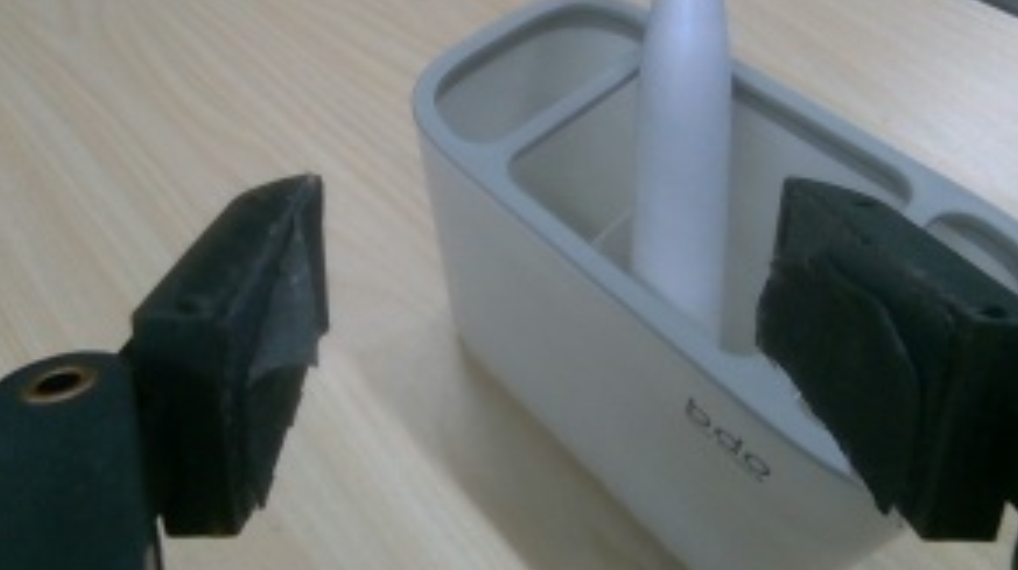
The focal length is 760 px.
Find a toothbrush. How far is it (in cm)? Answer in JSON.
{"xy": [683, 131], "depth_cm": 18.8}
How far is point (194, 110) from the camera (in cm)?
36.2
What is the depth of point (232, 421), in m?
0.068
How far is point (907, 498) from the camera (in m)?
0.073
